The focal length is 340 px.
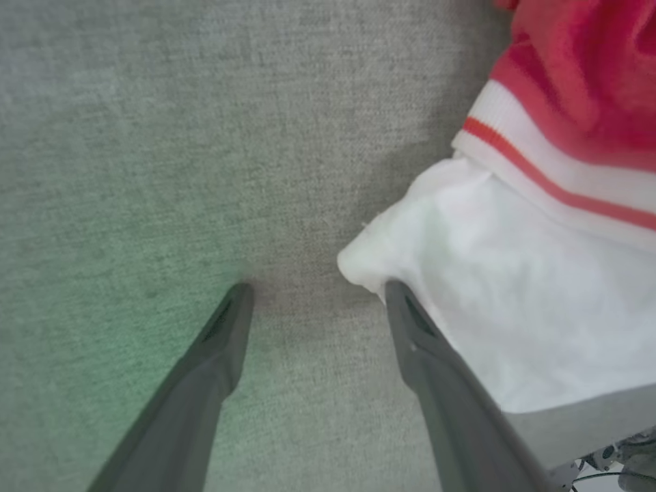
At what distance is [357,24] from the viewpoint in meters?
0.081

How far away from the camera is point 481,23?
8.6cm

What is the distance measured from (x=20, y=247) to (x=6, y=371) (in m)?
0.037

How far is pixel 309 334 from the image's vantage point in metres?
0.103

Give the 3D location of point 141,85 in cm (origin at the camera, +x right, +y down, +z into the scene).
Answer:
(-4.3, -3.7, 7.5)

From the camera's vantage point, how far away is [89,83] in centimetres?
7.3

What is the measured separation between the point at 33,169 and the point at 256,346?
0.072 metres

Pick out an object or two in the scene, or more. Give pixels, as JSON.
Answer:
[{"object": "white sleeve", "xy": [537, 307]}]

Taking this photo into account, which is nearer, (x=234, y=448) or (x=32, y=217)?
(x=32, y=217)

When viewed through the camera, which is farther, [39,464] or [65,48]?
[39,464]

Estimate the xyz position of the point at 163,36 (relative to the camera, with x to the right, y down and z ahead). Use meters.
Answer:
(-0.038, -0.048, 0.074)

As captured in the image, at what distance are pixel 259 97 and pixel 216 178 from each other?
0.074 feet

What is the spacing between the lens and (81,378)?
92mm

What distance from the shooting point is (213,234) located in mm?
88

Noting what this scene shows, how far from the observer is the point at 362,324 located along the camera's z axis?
0.105 metres

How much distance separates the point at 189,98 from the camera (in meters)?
0.078
